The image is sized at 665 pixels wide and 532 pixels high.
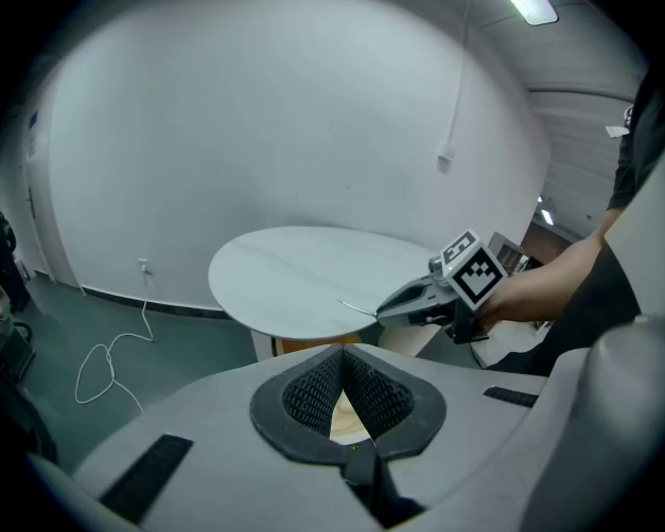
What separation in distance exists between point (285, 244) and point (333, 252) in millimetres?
172

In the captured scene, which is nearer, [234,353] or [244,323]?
[244,323]

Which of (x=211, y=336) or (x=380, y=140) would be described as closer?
(x=380, y=140)

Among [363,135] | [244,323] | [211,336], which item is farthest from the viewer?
[211,336]

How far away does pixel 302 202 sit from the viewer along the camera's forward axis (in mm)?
755

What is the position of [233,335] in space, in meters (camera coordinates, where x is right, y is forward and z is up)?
(-0.692, 0.976, -0.485)

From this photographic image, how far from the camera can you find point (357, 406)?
0.264ft

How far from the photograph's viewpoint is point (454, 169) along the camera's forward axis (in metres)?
0.752

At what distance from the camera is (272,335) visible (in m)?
0.249

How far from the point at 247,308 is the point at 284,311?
7.1 centimetres

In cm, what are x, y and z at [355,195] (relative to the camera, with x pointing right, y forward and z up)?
(11.8, 77.6, 36.2)

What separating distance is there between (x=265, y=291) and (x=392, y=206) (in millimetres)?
800

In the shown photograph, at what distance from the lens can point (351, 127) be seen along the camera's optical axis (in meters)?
0.604

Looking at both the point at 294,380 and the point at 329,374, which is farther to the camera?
the point at 329,374

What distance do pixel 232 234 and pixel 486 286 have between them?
961 millimetres

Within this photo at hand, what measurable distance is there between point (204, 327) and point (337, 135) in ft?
4.756

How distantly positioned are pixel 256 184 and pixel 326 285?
2.023ft

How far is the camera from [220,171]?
1.970ft

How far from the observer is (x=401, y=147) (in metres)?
0.674

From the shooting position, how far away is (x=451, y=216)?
92.4cm

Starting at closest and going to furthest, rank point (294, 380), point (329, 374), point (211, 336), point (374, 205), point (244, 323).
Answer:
point (294, 380)
point (329, 374)
point (244, 323)
point (374, 205)
point (211, 336)

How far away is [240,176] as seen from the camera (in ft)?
2.087

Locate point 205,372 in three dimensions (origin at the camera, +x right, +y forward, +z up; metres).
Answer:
(-0.752, 0.698, -0.625)
